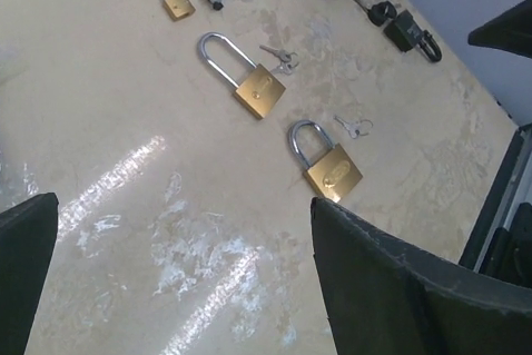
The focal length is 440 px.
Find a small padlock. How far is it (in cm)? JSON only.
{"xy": [259, 91], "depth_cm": 50.3}
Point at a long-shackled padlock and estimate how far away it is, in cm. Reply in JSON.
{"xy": [178, 3], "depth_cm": 50.4}
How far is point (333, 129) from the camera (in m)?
0.547
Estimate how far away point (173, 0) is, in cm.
50.3
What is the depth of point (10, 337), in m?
0.112
